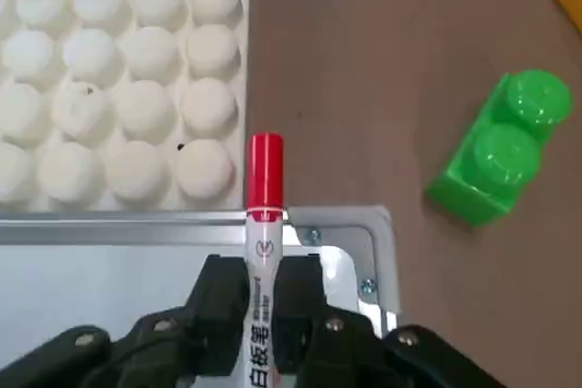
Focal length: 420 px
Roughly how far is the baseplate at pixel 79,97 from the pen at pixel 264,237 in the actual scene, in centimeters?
12.5 cm

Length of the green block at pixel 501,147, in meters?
0.078 m

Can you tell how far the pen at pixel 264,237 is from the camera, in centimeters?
13.5 cm

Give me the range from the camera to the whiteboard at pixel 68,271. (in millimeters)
185 mm

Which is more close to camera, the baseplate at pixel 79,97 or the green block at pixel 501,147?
the green block

